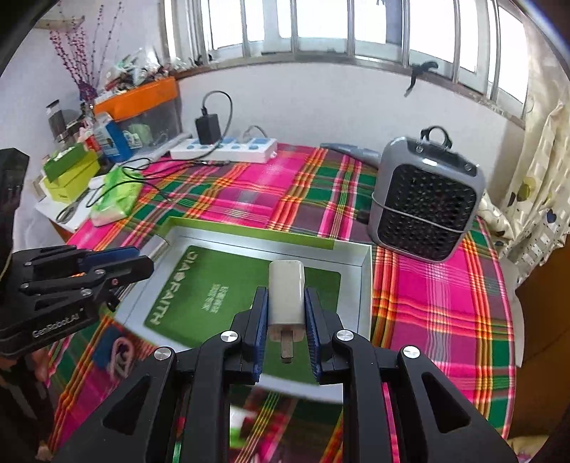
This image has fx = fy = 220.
- estimated depth of pixel (295, 176): 367 millimetres
- closest to lens, pixel (415, 245) or pixel (353, 346): pixel (353, 346)
- pixel (295, 176) / pixel (353, 346) distance: 332 millimetres
- camera range to pixel (290, 301): 109 millimetres
- pixel (447, 372) depth from viewpoint: 135 millimetres
- pixel (238, 364) depth from viewpoint: 66 millimetres
- pixel (415, 245) ↔ pixel (290, 301) distance: 175 millimetres
